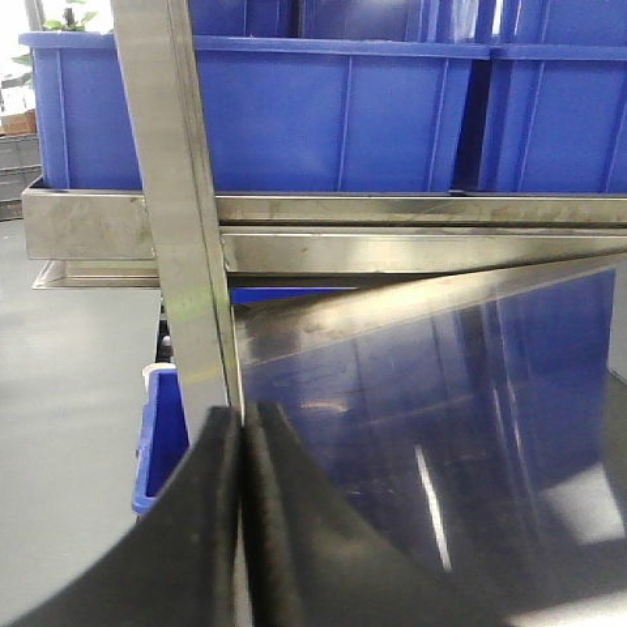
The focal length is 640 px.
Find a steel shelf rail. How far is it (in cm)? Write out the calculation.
Position in the image: (426, 235)
Endpoints: (225, 251), (609, 251)
Size in pixels = 609 - 225 = 384 px
Actual size: about 39.0 cm
Distance = focal length * actual size / size in pixels = 640 * 39.0 / 384 = 65.0 cm
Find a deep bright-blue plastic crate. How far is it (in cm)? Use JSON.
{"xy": [269, 118], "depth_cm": 67.7}
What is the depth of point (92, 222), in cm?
64.7
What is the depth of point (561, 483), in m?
0.351
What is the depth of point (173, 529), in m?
0.077
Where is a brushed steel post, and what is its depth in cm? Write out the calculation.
Position in the image: (171, 196)
Endpoints: (149, 221), (216, 211)
Size in pixels = sqrt((216 - 149)^2 + (221 - 211)^2) = 68 px
Actual size: about 6.4 cm
Distance = focal length * actual size / size in pixels = 640 * 6.4 / 68 = 60.2 cm
